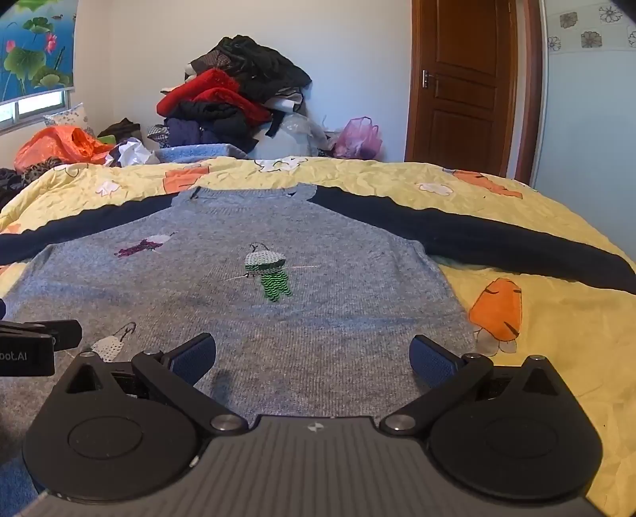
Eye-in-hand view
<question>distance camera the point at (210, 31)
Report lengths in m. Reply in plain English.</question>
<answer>The distance between the lens and the point at (210, 31) is 1.690 m.</answer>
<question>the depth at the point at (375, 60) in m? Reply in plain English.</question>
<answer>From the viewpoint of this photo, the point at (375, 60) is 1.755 m away.</answer>
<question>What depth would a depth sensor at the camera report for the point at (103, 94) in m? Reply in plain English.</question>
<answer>From where the picture was taken, the point at (103, 94) is about 1.852 m away.</answer>
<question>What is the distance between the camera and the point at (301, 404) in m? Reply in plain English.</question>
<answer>Relative to the camera, the point at (301, 404) sits at a depth of 0.133 m.</answer>
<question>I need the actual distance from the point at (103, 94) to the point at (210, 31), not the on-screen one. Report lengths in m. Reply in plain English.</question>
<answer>A string stretched from the point at (103, 94) to the point at (210, 31) would measure 1.165 m.</answer>
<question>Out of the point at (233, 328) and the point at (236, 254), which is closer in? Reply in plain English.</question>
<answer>Of the point at (233, 328) and the point at (236, 254), the one in front from the camera's view is the point at (233, 328).</answer>
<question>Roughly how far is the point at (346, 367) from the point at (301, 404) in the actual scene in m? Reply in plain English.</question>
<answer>The Euclidean distance from the point at (346, 367) to the point at (301, 404) measures 0.034 m.</answer>
